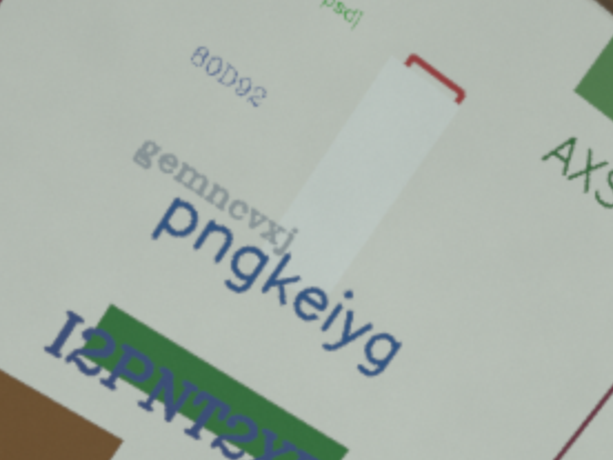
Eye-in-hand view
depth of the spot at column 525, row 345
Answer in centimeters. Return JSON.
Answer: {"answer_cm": 25.8}
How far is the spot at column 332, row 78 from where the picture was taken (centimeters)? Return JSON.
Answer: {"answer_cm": 24.2}
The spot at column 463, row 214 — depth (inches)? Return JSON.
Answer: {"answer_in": 9.8}
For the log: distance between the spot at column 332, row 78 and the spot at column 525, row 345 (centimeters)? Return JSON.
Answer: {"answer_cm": 10.4}
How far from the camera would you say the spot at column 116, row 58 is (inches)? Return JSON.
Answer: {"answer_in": 9.4}
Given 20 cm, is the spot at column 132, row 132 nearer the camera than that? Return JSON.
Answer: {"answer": false}
